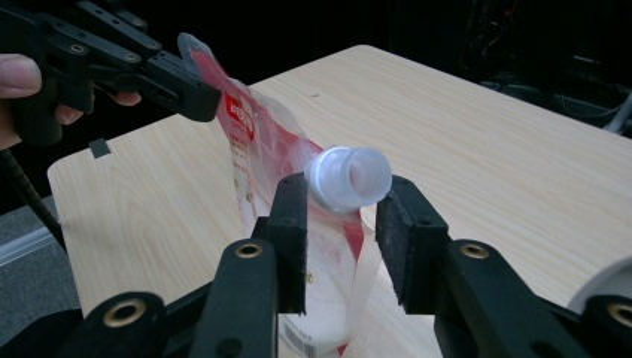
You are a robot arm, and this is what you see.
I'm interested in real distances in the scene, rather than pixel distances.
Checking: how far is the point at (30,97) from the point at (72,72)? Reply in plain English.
Roughly 71 millimetres.
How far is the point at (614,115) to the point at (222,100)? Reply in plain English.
roughly 1921 millimetres
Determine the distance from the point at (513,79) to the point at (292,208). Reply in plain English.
approx 2048 millimetres
